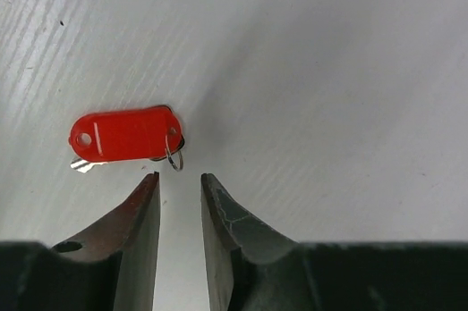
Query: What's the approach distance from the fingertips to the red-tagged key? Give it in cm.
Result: around 1.7 centimeters
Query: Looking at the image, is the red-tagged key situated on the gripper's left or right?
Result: left
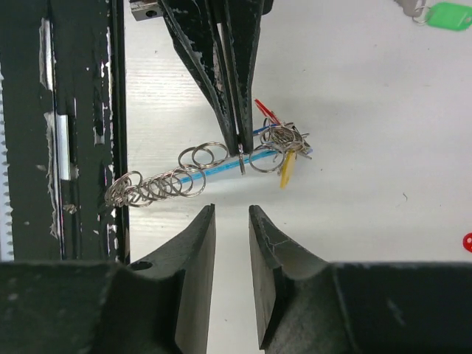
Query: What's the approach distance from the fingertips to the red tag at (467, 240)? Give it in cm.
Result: around 6.5 centimeters
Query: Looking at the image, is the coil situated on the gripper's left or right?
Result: left
